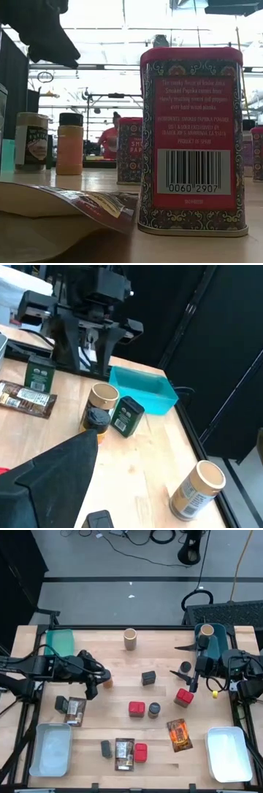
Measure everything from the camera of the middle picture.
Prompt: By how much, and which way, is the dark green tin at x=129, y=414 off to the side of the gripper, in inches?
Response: Left: 2.5 inches

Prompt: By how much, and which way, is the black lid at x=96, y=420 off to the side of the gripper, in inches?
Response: Left: 4.2 inches

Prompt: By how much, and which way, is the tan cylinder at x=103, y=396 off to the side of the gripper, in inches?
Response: Left: 4.4 inches

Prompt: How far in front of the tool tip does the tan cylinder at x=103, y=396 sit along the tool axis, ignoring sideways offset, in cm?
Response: 35.9 centimetres

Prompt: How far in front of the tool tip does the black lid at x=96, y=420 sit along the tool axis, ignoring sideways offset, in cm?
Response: 26.4 centimetres

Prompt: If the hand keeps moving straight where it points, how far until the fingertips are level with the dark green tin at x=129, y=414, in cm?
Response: 39.1 centimetres

